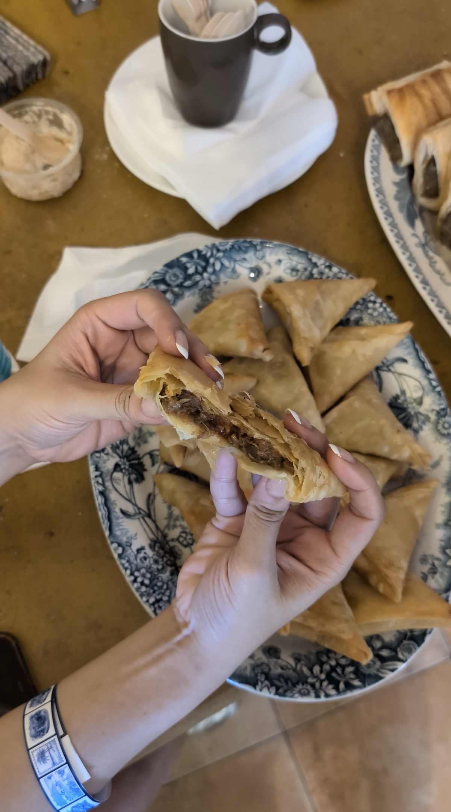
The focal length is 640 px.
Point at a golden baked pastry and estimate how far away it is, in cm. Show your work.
Position in the image: (233, 428)
Endpoints: (143, 368), (341, 494)
Size in the image = sqrt((341 - 143)**2 + (494 - 368)**2) = 235 px
Physical size ~ 9.9 cm
Distance from the camera = focal length * physical size / size in the image = 640 * 9.9 / 235 = 27.0 cm
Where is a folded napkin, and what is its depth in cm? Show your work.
Position in the image: (96, 283)
Endpoints: (0, 378), (203, 234)
Size in the image = sqrt((203 - 0)**2 + (378 - 234)**2) = 249 px
Physical size ~ 16.6 cm
Distance from the camera = focal length * physical size / size in the image = 640 * 16.6 / 249 = 42.7 cm
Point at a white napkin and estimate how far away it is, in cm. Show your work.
Position in the image: (236, 146)
Endpoints: (119, 128), (335, 128)
Size in the image = 335 - 119 = 216 px
Physical size ~ 15.0 cm
Distance from the camera = focal length * physical size / size in the image = 640 * 15.0 / 216 = 44.4 cm
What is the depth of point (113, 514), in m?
0.350
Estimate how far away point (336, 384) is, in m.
0.402
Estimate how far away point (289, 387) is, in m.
0.386
